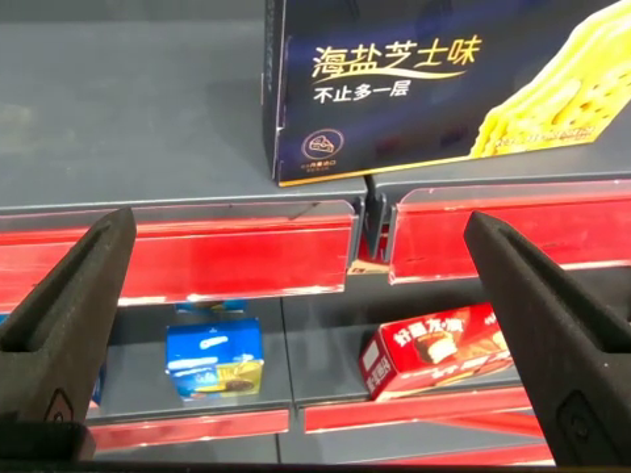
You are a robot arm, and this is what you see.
distance camera the red plastic price rails at x=222, y=256
Answer in millimetres. No need to be exact. Number only. 187
Estimate how far from the lens the point at x=613, y=242 is. Answer in millimetres. No need to be exact. Number only. 227
Depth to the point at x=69, y=279, please. Answer in millimetres. No need to be exact. Number only. 89
When you look at this photo, can you tell me which of the two, the point at x=337, y=250 or the point at x=304, y=363, is positioned farther away from the camera that took it? point at x=304, y=363
